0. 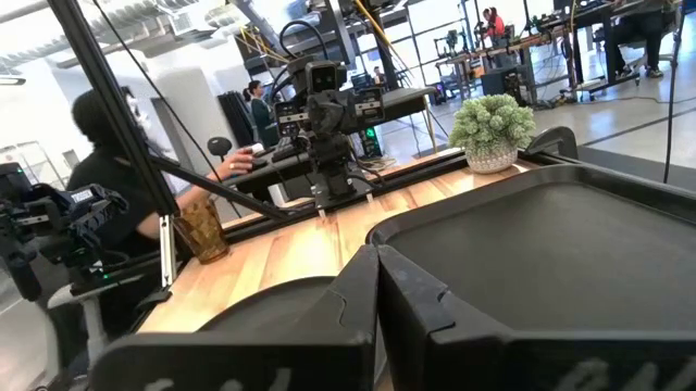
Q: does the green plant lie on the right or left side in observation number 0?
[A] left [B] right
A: B
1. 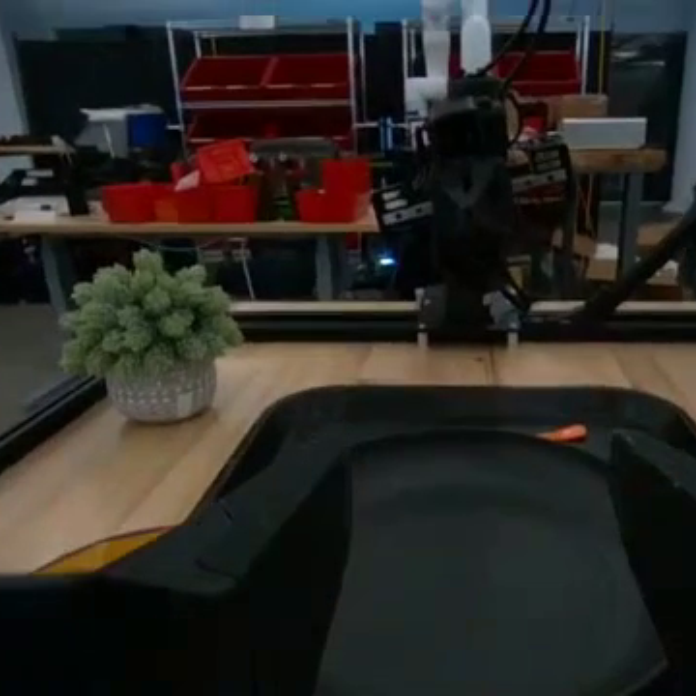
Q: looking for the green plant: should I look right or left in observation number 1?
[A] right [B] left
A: B
